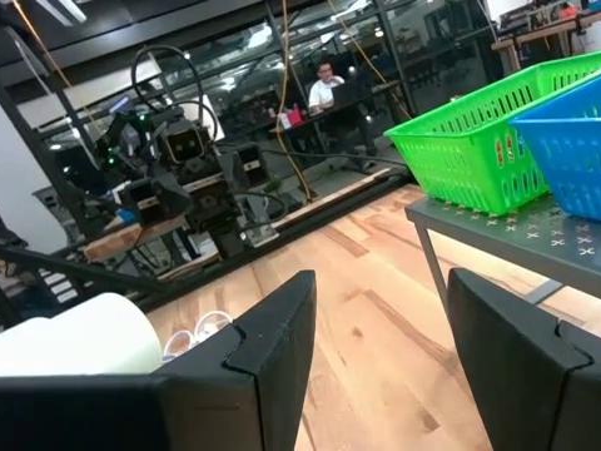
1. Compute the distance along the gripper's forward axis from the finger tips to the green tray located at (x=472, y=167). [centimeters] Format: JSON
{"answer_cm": 13.1}
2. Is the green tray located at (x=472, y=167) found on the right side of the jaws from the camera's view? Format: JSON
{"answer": true}
